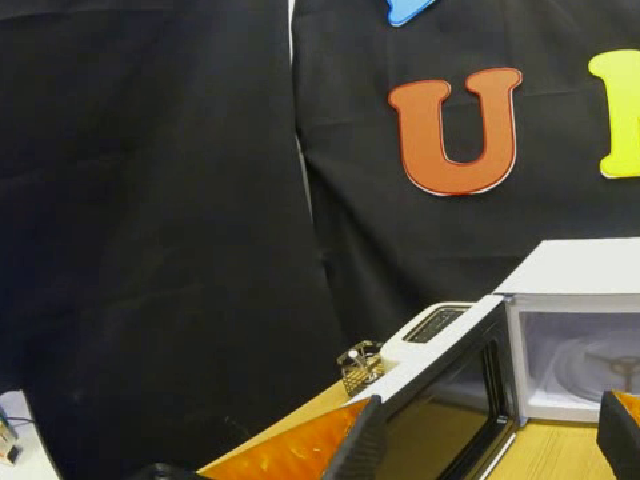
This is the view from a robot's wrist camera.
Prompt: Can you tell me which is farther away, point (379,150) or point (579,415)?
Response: Point (379,150)

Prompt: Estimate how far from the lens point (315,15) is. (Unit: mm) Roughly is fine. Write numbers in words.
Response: Nine hundred ninety-nine millimetres

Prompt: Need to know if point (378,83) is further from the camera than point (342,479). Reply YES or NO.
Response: YES

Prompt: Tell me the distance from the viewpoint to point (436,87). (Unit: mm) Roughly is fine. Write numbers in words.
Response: Eight hundred thirty-two millimetres

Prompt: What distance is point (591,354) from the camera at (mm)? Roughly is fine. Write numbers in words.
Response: Five hundred thirty-two millimetres

